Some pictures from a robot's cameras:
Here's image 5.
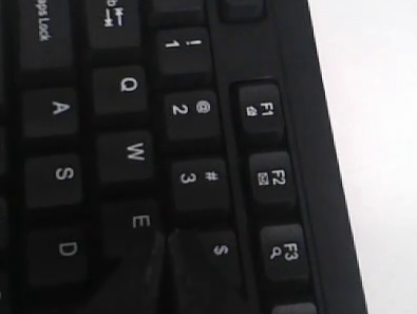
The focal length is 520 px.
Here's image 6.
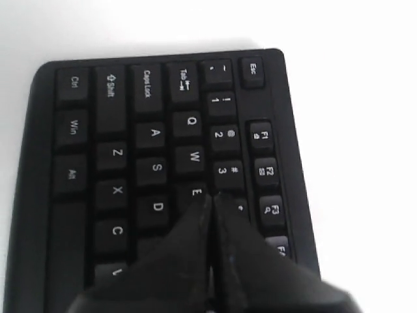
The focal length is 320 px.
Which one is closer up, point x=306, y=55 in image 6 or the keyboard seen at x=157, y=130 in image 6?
keyboard seen at x=157, y=130 in image 6
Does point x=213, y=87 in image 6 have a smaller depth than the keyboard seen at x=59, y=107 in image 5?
no
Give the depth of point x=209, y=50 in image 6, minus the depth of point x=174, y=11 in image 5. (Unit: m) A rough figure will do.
0.05
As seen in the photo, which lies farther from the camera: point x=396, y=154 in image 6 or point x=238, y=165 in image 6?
point x=396, y=154 in image 6
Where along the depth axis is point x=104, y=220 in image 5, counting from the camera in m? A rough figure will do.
0.13
